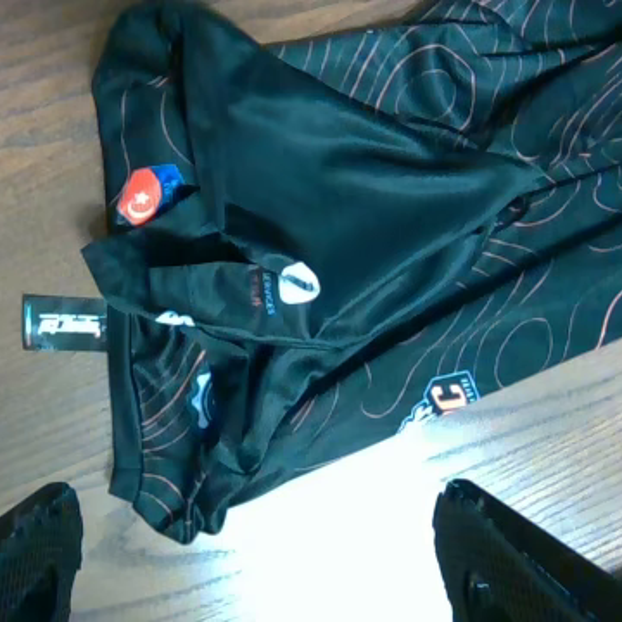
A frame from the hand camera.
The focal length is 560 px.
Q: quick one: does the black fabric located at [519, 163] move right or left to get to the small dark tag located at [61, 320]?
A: left
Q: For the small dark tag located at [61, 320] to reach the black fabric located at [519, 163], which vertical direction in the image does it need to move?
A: up
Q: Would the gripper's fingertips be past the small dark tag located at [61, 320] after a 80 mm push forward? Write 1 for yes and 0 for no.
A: 0
